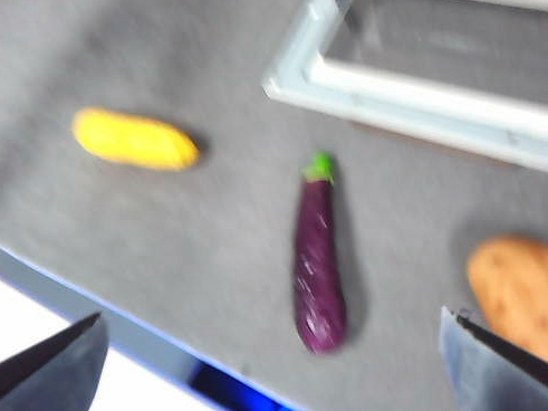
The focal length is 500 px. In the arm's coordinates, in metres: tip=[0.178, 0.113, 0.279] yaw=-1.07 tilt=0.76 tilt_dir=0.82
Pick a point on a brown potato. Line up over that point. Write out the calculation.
Brown potato: pixel (530, 299)
Where the gripper would land: (378, 379)
Error right in the picture: about 0.101 m
Error up in the picture: about 0.044 m
Picture right, in the arm's axes = (cos(yaw), sin(yaw)) = (cos(-1.07), sin(-1.07)) = (0.480, -0.877)
Picture up, in the arm's axes = (-sin(yaw), cos(yaw)) = (0.877, 0.480)
Move = error right * picture right + error up * picture up = 0.101 * (0.480, -0.877) + 0.044 * (0.877, 0.480) = (0.087, -0.067) m
Target = tip + move = (0.178, 0.113) + (0.087, -0.067) = (0.265, 0.046) m
Length of the move = sqrt(0.087^2 + (-0.067)^2) = 0.110 m
Lined up before moving (within 0.02 m)? 0.110 >= 0.02, so no
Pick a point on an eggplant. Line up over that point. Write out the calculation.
Eggplant: pixel (318, 256)
Where the gripper would land: (378, 379)
Error right in the picture: about -0.036 m
Error up in the picture: about 0.088 m
Picture right, in the arm's axes = (cos(yaw), sin(yaw)) = (cos(-1.07), sin(-1.07)) = (0.480, -0.877)
Picture up, in the arm's axes = (-sin(yaw), cos(yaw)) = (0.877, 0.480)
Move = error right * picture right + error up * picture up = -0.036 * (0.480, -0.877) + 0.088 * (0.877, 0.480) = (0.060, 0.074) m
Target = tip + move = (0.178, 0.113) + (0.060, 0.074) = (0.238, 0.187) m
Length of the move = sqrt(0.060^2 + 0.074^2) = 0.095 m
Lined up before moving (within 0.02 m)? 0.095 >= 0.02, so no
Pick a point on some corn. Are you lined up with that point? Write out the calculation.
Corn: pixel (134, 141)
Where the gripper would land: (378, 379)
Error right in the picture: about -0.206 m
Error up in the picture: about 0.209 m
Picture right, in the arm's axes = (cos(yaw), sin(yaw)) = (cos(-1.07), sin(-1.07)) = (0.480, -0.877)
Picture up, in the arm's axes = (-sin(yaw), cos(yaw)) = (0.877, 0.480)
Move = error right * picture right + error up * picture up = -0.206 * (0.480, -0.877) + 0.209 * (0.877, 0.480) = (0.084, 0.281) m
Target = tip + move = (0.178, 0.113) + (0.084, 0.281) = (0.262, 0.394) m
Length of the move = sqrt(0.084^2 + 0.281^2) = 0.293 m
Lined up (within 0.02 m)? 0.293 >= 0.02, so no
